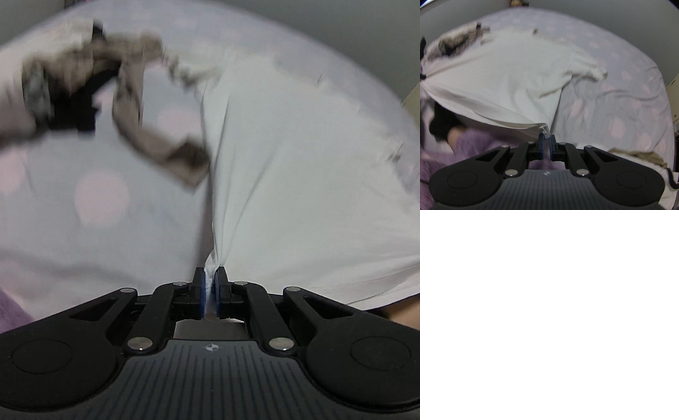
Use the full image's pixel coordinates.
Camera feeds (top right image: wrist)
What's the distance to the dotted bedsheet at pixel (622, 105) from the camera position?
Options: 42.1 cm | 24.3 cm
42.1 cm
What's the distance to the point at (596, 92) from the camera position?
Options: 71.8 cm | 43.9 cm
43.9 cm
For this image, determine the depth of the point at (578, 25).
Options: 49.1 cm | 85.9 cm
85.9 cm
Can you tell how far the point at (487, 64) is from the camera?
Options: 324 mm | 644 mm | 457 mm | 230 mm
457 mm
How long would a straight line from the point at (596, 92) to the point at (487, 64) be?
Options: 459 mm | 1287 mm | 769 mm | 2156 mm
459 mm
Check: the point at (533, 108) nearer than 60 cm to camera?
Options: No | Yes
Yes
